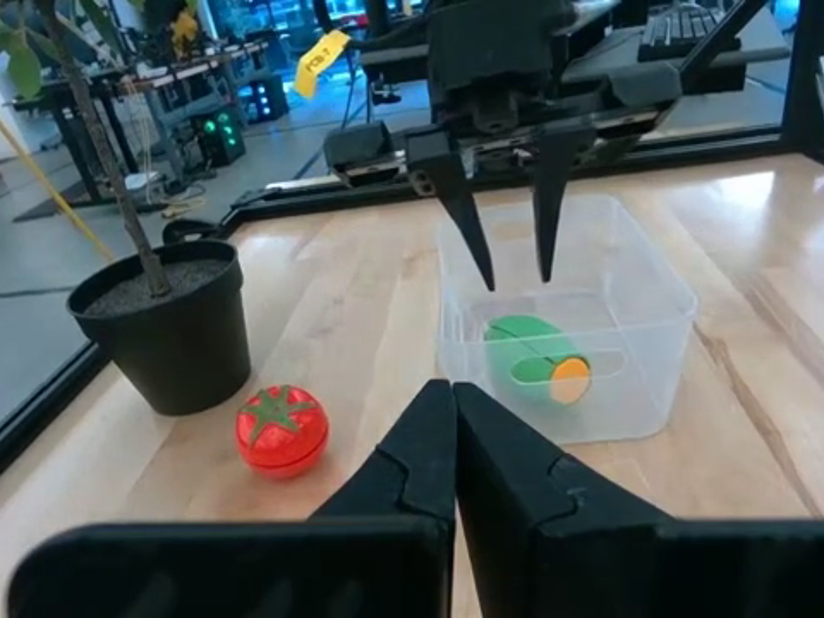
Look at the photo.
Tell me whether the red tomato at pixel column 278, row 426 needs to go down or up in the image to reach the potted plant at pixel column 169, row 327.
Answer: up
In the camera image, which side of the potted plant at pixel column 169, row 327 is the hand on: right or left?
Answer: right
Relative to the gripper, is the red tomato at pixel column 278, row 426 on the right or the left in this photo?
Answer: left
